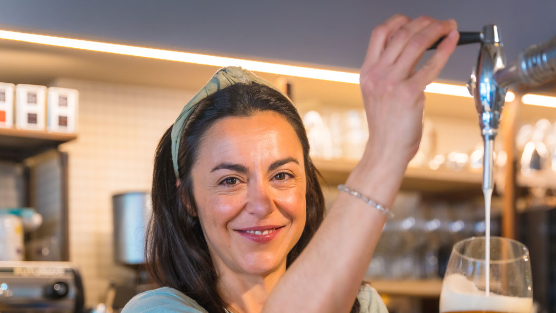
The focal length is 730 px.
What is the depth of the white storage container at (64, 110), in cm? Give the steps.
Endpoints: (62, 88), (63, 132)
Physical size ≈ 20.6 cm
Size in pixels = √((63 − 62)² + (132 − 88)²) = 44 px
Depth = focal length × physical size ÷ size in pixels = 730 × 20.6 ÷ 44 = 341.8 cm
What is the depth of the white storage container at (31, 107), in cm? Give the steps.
Endpoints: (31, 84), (31, 129)
Physical size ≈ 20.3 cm
Size in pixels = 129 − 84 = 45 px
Depth = focal length × physical size ÷ size in pixels = 730 × 20.3 ÷ 45 = 329.3 cm
